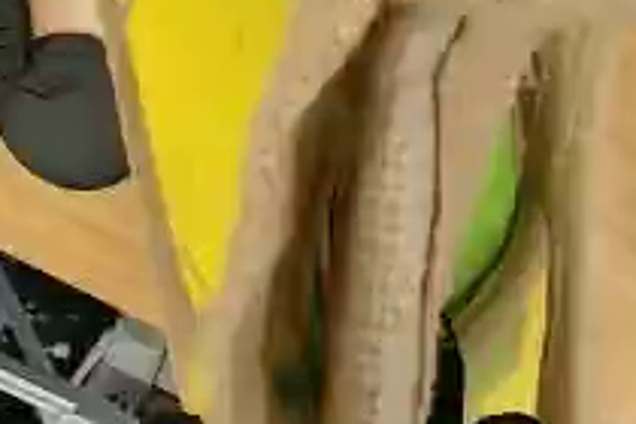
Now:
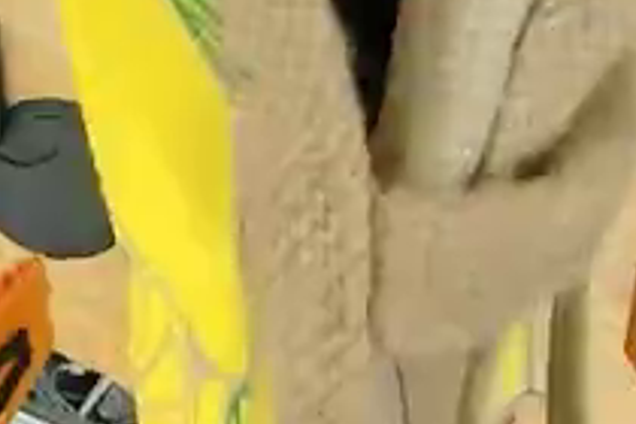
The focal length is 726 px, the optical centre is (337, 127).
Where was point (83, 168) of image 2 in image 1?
[101, 98]
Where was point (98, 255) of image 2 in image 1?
[112, 186]
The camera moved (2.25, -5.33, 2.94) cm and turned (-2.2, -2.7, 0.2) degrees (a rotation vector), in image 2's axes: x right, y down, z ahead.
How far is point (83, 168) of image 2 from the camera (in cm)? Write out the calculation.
Match in image 1: (101, 98)
Lens distortion: small
Without the rotation = (101, 98) rotated by (2.2, 2.7, -0.2) degrees = (138, 71)
Shift in y = 71 - 168 = -97 px
Pixels from centre = 71 - 127 = -56 px
Depth = (focal length * move down - pixels from centre * move ahead) / shift = (726 * (-5.33) - (-56) * 2.94) / (-97) = (-3869.58 - (-164.64)) / (-97) = -3704.94 / (-97) = 38.2 cm
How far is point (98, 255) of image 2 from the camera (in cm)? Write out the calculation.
Match in image 1: (112, 186)
Lens distortion: small
Without the rotation = (112, 186) rotated by (2.2, 2.7, -0.2) degrees = (150, 158)
Shift in y = 158 - 255 = -97 px
Pixels from centre = 158 - 127 = 31 px
Depth = (focal length * move down - pixels from centre * move ahead) / shift = (726 * (-5.33) - 31 * 2.94) / (-97) = (-3869.58 - 91.14) / (-97) = -3960.72 / (-97) = 40.8 cm
